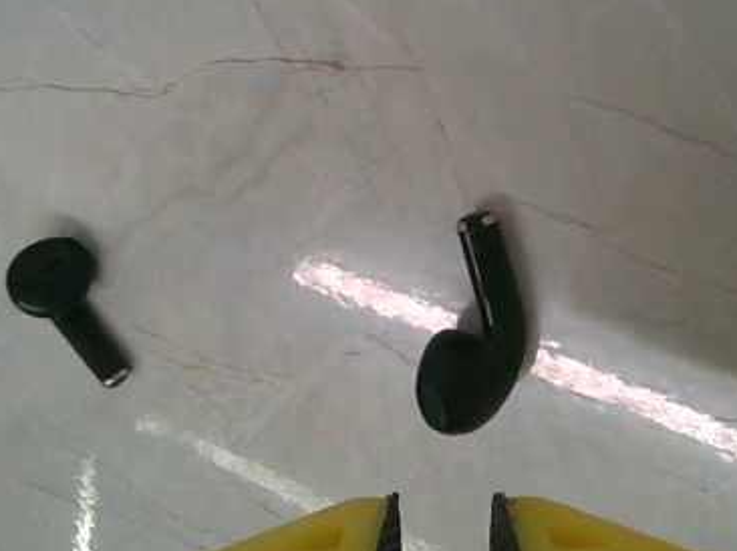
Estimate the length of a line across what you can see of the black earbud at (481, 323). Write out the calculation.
Physical span: about 2.9 cm
Opposite edges: (452, 433), (504, 240)
Span in the image = sqrt((504 - 452)^2 + (433 - 240)^2) = 200 px
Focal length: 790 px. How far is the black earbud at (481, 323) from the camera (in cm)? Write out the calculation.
Distance from the camera = focal length * physical span / span in the image = 790 * 2.9 / 200 = 11.5 cm
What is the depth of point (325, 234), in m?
0.132
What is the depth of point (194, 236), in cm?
14.5
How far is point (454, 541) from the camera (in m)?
0.140
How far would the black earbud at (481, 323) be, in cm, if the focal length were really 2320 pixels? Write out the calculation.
Distance from the camera = focal length * physical span / span in the image = 2320 * 2.9 / 200 = 33.6 cm
